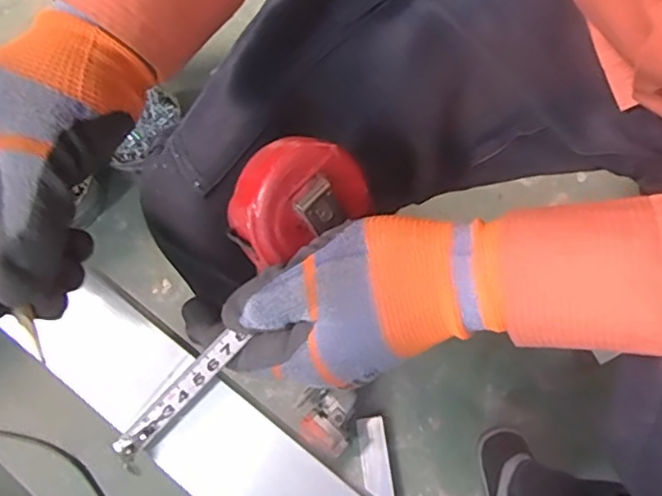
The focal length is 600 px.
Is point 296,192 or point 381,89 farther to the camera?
point 381,89

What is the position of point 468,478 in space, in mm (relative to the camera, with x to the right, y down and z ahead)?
(209, 351, 911)

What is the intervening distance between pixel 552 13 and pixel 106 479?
3.156 ft

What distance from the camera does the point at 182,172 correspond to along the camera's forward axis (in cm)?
40.0

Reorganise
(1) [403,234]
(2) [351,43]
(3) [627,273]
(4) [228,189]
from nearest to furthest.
1. (3) [627,273]
2. (1) [403,234]
3. (2) [351,43]
4. (4) [228,189]

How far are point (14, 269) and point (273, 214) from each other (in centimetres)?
10.5

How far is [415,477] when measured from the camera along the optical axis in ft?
2.93

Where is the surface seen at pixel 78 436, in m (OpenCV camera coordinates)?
(-0.425, 0.317, 1.006)

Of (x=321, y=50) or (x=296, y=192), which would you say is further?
(x=321, y=50)

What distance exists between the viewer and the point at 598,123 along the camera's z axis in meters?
0.37

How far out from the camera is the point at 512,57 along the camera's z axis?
0.35 meters

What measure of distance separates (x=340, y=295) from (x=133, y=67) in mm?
133

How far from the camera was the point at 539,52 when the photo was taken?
0.35m

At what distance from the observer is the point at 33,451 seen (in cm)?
96.6

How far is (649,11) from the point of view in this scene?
234 mm

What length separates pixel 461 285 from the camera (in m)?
0.25

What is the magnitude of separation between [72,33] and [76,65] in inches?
0.60

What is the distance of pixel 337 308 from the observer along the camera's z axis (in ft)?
0.83

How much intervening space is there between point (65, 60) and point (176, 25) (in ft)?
0.17

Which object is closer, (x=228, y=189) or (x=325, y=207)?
(x=325, y=207)

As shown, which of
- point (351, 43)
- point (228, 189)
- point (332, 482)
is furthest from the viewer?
point (228, 189)

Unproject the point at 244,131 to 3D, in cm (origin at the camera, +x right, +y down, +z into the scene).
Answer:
(-5.5, -7.4, 37.9)

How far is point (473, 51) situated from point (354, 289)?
17.7 centimetres
